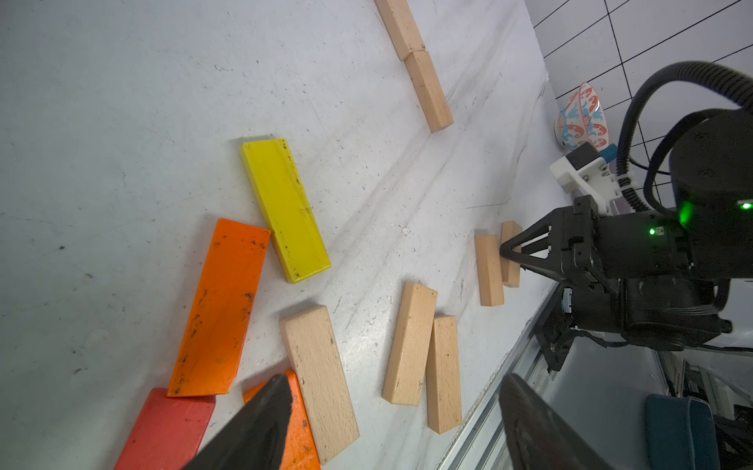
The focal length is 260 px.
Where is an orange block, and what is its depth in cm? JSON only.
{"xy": [208, 363], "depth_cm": 14.0}
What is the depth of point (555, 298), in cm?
38.9
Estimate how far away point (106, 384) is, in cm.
12.8
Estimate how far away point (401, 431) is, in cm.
21.9
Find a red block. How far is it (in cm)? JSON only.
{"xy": [171, 425], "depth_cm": 12.8}
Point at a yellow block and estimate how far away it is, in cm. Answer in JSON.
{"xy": [265, 155], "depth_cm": 17.0}
